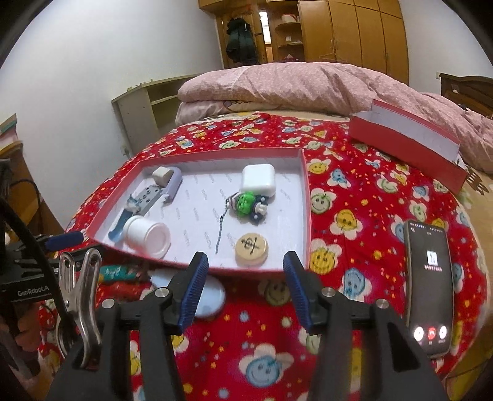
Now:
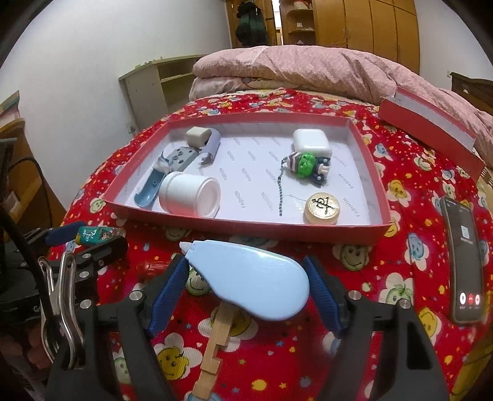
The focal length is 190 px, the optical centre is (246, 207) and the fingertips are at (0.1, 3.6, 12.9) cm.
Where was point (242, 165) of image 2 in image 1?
[194, 205]
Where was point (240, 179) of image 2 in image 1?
[190, 218]
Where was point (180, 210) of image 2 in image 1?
[135, 249]
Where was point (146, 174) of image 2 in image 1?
[120, 211]
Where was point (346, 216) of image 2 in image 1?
[274, 255]
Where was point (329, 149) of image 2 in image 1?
[271, 185]
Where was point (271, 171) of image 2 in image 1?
[217, 210]
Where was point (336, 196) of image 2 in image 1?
[266, 235]
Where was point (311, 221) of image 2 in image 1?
[238, 260]
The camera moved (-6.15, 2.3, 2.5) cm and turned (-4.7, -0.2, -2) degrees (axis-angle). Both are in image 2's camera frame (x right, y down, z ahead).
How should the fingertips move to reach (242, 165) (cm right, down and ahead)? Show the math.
Same point in image 1: (194, 205)
Lens distortion: small
With the camera's turn undone = (194, 205) rotated by (4.7, 0.2, 2) degrees = (195, 188)
Parallax in x = 195 - 242 = -47 px
Pixels from centre = 195 - 246 = -51 px
Depth = (focal length × move right - pixels from centre × move ahead) / parallax = (190 × (-6.15) - (-51) × 2.5) / (-47) = (-1168.5 - (-127.5)) / (-47) = -1041 / (-47) = 22.1 cm
Right of the camera = (x - centre x) × depth / focal length = (242 - 246) × 22.1 / 190 = -0.5 cm
Down from the camera = (y - centre y) × depth / focal length = (165 - 207) × 22.1 / 190 = -4.9 cm
From the fingertips = (right, down, depth) - fingertips = (-0.5, -4.9, 22.1) - (0.1, 3.6, 12.9) = (-0.6, -8.5, 9.2) cm
If I closed now, would that point be between the fingertips? no
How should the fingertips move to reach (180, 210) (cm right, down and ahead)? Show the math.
Same point in image 1: (135, 249)
Lens distortion: too large to triangulate
Depth ≈ 14.8 cm
Right of the camera ≈ -5.4 cm
Down from the camera ≈ 0.2 cm
From the fingertips = (right, down, depth) - fingertips = (-5.4, 0.2, 14.8) - (0.1, 3.6, 12.9) = (-5.5, -3.4, 1.9) cm
If I closed now, would that point be between the fingertips? no
